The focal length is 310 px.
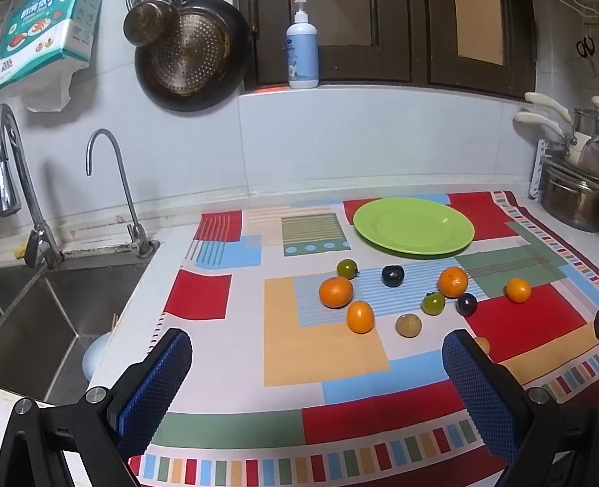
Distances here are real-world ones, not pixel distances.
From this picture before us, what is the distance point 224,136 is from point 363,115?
271 mm

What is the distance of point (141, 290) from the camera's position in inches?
16.46

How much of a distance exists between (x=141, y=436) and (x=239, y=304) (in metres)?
0.316

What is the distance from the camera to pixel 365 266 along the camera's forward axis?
17.10 inches

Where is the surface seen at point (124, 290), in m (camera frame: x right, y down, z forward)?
(-0.360, 0.095, 0.544)

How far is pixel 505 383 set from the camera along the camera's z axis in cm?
6.6

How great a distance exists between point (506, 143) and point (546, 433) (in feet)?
2.457

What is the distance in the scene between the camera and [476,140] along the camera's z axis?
1.892ft

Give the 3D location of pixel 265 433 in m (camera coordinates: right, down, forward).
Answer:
(-0.032, 0.163, 0.224)

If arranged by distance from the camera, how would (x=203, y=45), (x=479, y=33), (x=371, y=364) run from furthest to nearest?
(x=479, y=33) → (x=203, y=45) → (x=371, y=364)

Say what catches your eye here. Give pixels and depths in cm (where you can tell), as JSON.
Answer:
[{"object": "soap bottle", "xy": [302, 52], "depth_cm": 48.2}, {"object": "patterned cloth", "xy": [320, 384], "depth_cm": 26.8}, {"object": "empty green plate", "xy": [414, 225], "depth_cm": 52.6}, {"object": "steel sink", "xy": [8, 319]}]

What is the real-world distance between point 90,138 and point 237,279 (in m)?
0.311

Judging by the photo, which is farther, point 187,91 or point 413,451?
point 187,91

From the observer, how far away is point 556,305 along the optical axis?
11.98 inches

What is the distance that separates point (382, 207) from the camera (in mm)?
575

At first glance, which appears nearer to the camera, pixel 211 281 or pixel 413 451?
pixel 413 451

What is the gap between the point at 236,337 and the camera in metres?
0.331

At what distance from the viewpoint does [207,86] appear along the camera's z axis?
0.464 metres
